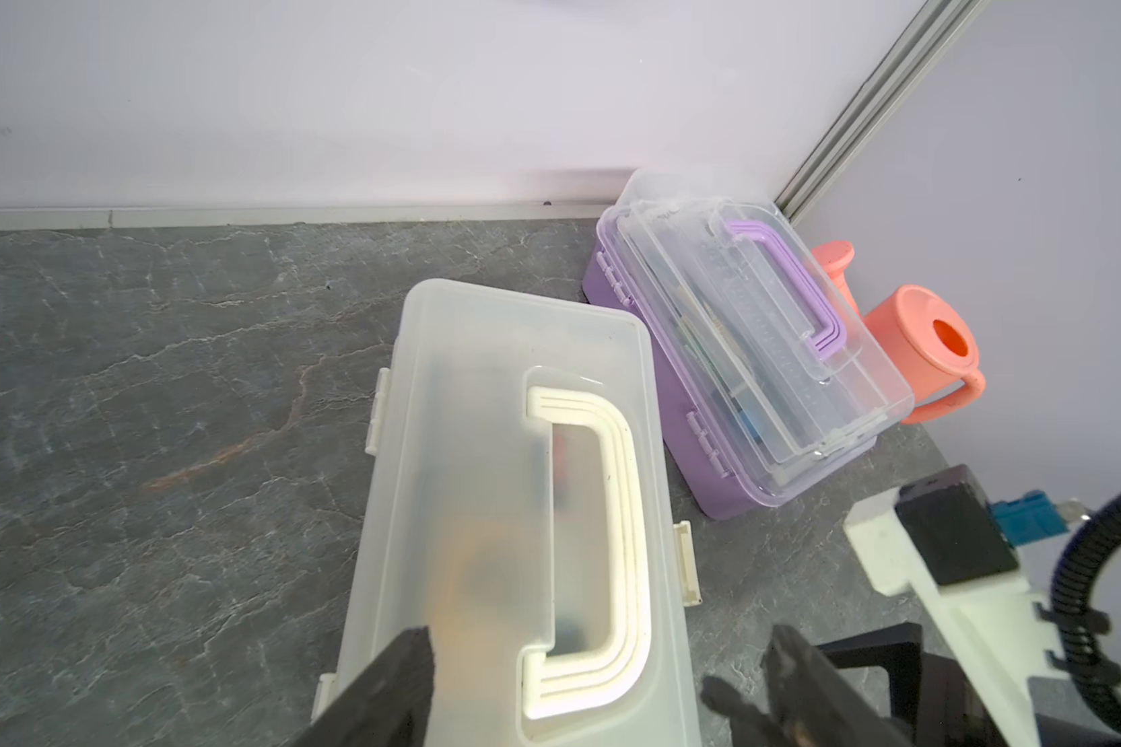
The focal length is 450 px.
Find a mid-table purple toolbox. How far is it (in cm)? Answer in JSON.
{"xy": [782, 388], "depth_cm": 32.0}
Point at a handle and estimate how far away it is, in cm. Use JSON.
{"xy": [962, 396], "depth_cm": 44.3}
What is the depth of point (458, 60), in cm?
37.0
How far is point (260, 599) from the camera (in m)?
0.260
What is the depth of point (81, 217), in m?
0.325
